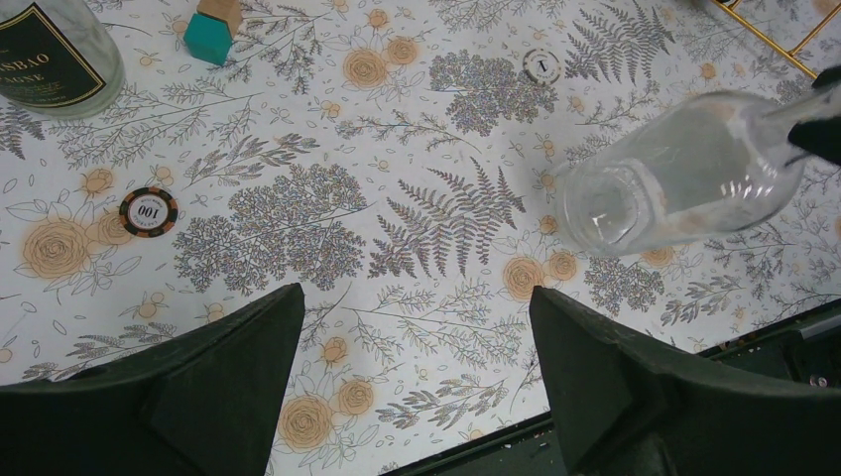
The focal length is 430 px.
**Would the gripper still be short of the poker chip at (x=147, y=207) after advancing 7 cm in the direction it points?**
yep

**Give the lateral move that would center the gripper on the round token at (x=541, y=64). Give it in centimetres. Roughly is fine. Answer in a sentence.**
Seen from the wrist camera, the round token at (x=541, y=64) is offset from the fingertips by 12 cm right.

**What's the forward offset of the round token at (x=541, y=64) from the fingertips along the tool axis, in centimetres? Roughly is fine. Answer in a sentence.**
Moving straight along its axis, the tool tip reaches the level of the round token at (x=541, y=64) after 33 cm.

**Figure out whether the poker chip at (x=147, y=207) lies left or right of the hand. Answer in a sentence.**
Relative to my fingers, the poker chip at (x=147, y=207) is on my left.

**Along the gripper's forward direction, how far do the fingertips have left to the teal cube at (x=208, y=40), in centimetres? Roughly is fine. Answer in a sentence.**
The fingertips would draw level with the teal cube at (x=208, y=40) after a forward move of 26 cm.

